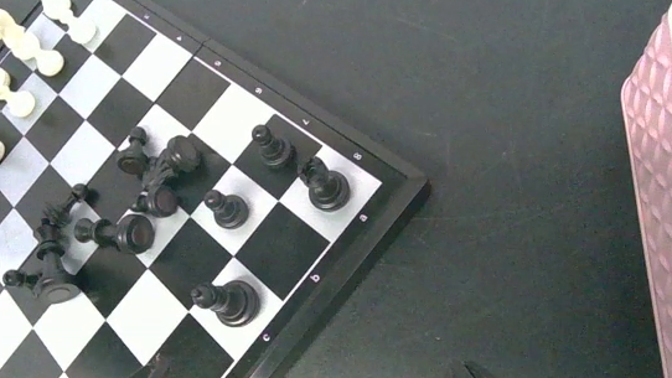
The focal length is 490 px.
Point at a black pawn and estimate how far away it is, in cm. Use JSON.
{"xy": [232, 300], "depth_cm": 19.9}
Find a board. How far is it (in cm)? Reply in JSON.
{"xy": [6, 367], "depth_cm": 23.9}
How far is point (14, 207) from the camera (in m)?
0.268
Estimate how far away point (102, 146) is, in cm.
25.9
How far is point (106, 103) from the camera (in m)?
0.268
